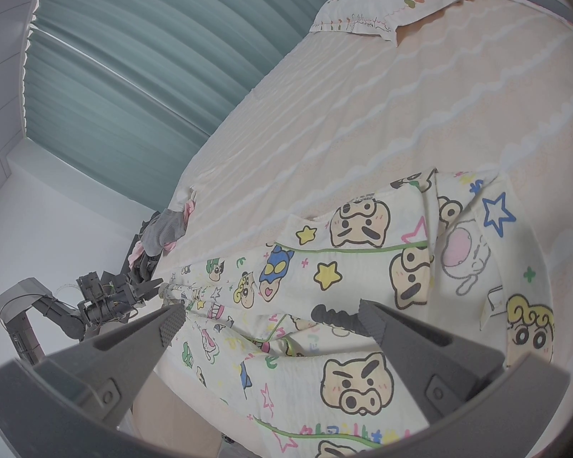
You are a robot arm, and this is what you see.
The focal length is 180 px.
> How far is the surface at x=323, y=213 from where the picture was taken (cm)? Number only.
20.5
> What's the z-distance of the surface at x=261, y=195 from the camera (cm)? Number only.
31.3
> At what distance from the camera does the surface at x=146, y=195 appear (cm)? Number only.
207.0
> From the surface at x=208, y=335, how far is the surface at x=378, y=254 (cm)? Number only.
23.8
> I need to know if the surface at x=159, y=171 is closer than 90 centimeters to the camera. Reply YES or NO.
NO
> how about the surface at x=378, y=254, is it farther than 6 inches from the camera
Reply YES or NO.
NO
